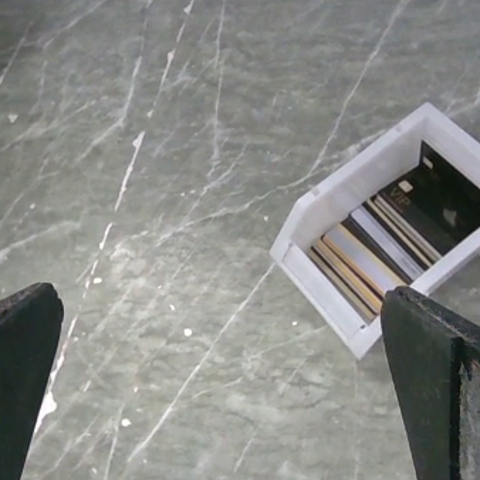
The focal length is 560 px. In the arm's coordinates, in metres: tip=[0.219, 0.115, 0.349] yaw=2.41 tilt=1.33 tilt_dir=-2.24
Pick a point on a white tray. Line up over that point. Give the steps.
White tray: pixel (392, 154)
Going straight down, the gripper lands at: (335, 426)
Offset right in the picture ≈ 0.068 m
Offset up in the picture ≈ 0.214 m
Picture right, in the arm's axes = (cos(yaw), sin(yaw)) = (cos(2.41), sin(2.41)) = (-0.744, 0.668)
Picture up, in the arm's axes = (-sin(yaw), cos(yaw)) = (-0.668, -0.744)
Move = offset right × picture right + offset up × picture up = 0.068 × (-0.744, 0.668) + 0.214 × (-0.668, -0.744) = (-0.194, -0.114) m
New position = tip + move = (0.219, 0.115) + (-0.194, -0.114) = (0.025, 0.001) m
Length of the move = √((-0.194)² + (-0.114)²) = 0.225 m
Lined up already (within 0.02 m)? 0.225 ≥ 0.02, so no
